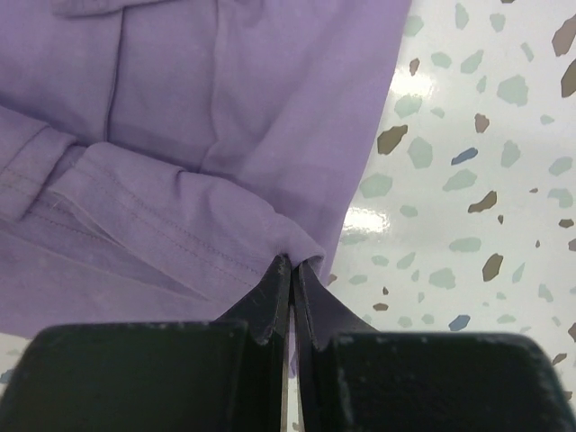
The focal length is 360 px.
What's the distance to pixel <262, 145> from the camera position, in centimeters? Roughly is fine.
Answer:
Maybe 18 centimeters.
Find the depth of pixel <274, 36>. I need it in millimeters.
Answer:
Roughly 170 millimeters from the viewpoint.
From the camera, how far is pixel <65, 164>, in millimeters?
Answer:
161 millimeters or so.
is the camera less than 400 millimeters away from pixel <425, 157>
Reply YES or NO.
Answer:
YES
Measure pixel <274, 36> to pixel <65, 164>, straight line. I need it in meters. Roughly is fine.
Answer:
About 0.11 meters.
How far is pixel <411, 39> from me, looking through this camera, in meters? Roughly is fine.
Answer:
0.18 meters, roughly.
